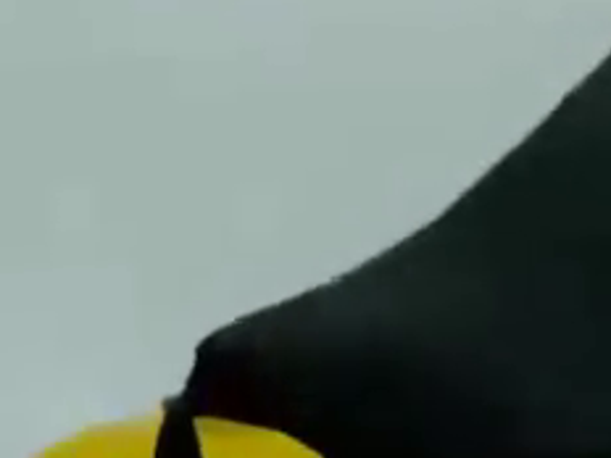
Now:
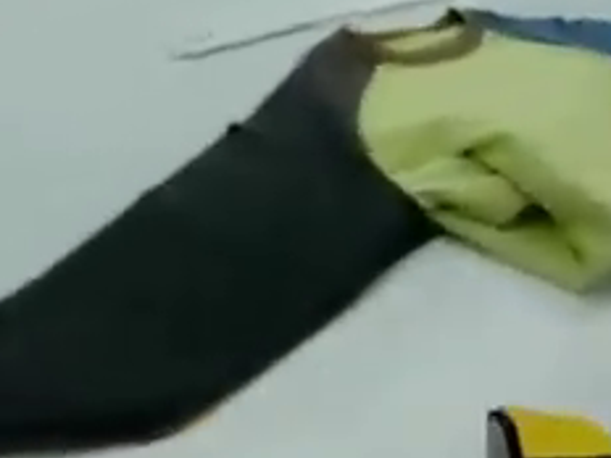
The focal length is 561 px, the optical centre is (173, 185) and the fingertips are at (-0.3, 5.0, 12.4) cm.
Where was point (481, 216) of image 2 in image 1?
out of view
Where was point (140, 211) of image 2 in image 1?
[566, 123]
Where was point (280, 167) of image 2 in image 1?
out of view
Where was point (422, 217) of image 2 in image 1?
out of view
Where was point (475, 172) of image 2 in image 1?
out of view
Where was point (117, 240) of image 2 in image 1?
[549, 158]
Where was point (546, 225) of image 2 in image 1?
out of view
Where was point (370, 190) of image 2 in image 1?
out of view
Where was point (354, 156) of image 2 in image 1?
out of view
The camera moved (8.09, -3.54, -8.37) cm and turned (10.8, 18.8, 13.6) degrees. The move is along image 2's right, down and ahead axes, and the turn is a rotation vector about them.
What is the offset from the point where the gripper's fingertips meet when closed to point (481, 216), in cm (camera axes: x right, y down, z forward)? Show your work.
Same point in image 1: out of view, so can't triangulate
Depth by eye: about 23.7 cm
Right of the camera: about 14.6 cm
Down from the camera: about 1.5 cm
Offset = (right, down, depth) - fingertips = (14.6, 1.5, 23.7) - (-0.3, 5.0, 12.4) = (14.9, -3.5, 11.3) cm
Would the fingertips close on that exact spot? no
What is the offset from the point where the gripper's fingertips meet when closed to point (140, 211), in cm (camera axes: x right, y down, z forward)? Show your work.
Same point in image 1: (566, 123)
Lens distortion: too large to triangulate
Depth by eye: about 30.0 cm
Right of the camera = (x - centre x) * depth / focal length = (140 - 173) * 30.0 / 561 = -1.8 cm
Down from the camera = (y - centre y) * depth / focal length = (211 - 185) * 30.0 / 561 = 1.4 cm
Offset = (right, down, depth) - fingertips = (-1.8, 1.4, 30.0) - (-0.3, 5.0, 12.4) = (-1.5, -3.6, 17.6) cm
Would the fingertips close on that exact spot? no
